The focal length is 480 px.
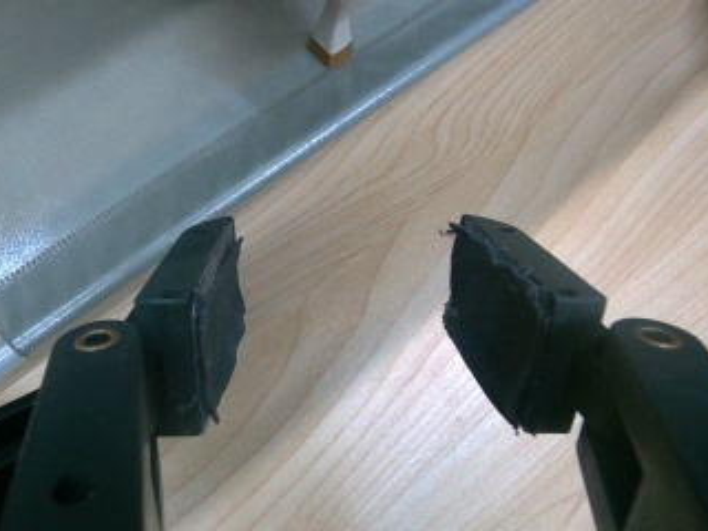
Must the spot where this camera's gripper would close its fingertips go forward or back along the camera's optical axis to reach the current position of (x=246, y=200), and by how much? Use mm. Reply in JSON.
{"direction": "forward", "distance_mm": 92}

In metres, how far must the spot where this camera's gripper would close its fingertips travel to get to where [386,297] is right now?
0.100

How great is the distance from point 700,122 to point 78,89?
11.62 inches

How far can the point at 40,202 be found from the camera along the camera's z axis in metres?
0.181

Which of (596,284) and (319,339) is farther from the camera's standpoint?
(596,284)

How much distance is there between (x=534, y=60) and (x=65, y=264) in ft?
0.762

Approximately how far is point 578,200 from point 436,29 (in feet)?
0.342

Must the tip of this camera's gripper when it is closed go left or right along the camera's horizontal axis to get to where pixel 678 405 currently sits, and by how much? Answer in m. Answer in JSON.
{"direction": "right", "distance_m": 0.045}

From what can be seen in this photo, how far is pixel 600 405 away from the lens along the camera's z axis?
0.254ft

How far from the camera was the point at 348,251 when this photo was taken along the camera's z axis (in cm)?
20.5

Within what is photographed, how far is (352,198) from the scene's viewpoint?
21.0 centimetres

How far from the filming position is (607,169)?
0.781ft

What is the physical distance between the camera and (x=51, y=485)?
0.158 feet

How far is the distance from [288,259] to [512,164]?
0.113m

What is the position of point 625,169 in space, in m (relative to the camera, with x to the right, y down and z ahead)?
(0.129, -0.046, 0.240)

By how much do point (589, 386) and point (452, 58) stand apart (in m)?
0.192

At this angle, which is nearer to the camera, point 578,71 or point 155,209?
point 155,209

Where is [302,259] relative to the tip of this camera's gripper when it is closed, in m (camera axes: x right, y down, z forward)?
(-0.018, 0.002, 0.092)

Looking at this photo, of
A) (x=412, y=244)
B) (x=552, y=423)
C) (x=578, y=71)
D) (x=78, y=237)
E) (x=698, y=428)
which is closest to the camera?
(x=698, y=428)

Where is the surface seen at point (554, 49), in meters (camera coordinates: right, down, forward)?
(0.098, -0.107, 0.245)

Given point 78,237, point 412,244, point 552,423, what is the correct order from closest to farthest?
1. point 552,423
2. point 78,237
3. point 412,244

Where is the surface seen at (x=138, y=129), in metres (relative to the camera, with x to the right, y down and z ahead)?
(-0.091, -0.057, 0.195)

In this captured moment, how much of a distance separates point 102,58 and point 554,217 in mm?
212

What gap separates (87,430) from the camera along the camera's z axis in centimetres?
5.5

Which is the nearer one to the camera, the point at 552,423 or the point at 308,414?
the point at 552,423

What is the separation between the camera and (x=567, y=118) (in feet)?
0.785

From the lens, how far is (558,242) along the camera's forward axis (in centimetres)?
22.6
